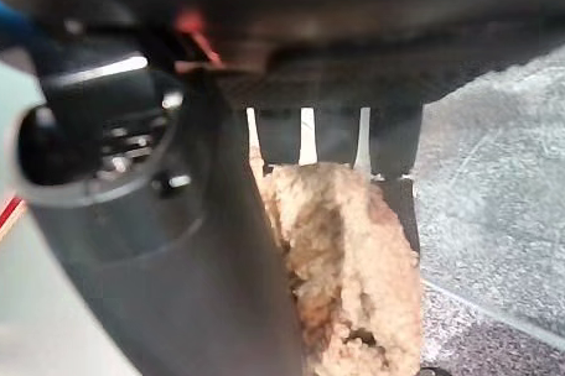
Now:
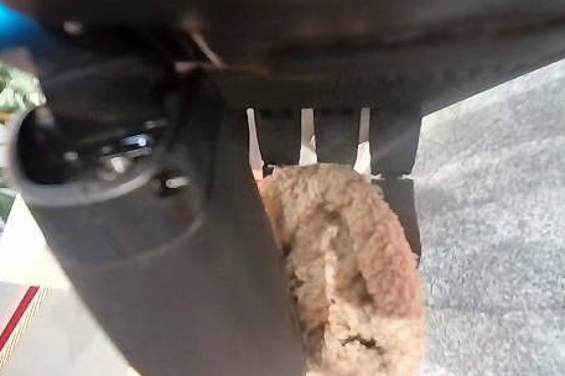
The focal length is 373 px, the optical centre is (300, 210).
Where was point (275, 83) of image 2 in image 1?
on the gripper
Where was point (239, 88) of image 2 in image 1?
on the gripper
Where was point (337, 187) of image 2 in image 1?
moved
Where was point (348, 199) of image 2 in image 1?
moved
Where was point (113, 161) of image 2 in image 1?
on the gripper
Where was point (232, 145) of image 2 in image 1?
on the gripper
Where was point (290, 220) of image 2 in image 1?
moved
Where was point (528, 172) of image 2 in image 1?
out of view
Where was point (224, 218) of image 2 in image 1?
on the gripper
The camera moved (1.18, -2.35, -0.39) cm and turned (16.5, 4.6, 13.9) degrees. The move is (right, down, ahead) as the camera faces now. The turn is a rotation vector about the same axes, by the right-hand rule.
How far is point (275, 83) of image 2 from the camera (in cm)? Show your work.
Match in image 1: it moves with the camera, so can't triangulate
Depth by eye ≈ 6.9 cm
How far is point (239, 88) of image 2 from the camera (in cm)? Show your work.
Match in image 1: it moves with the camera, so can't triangulate
Depth by eye ≈ 7.0 cm
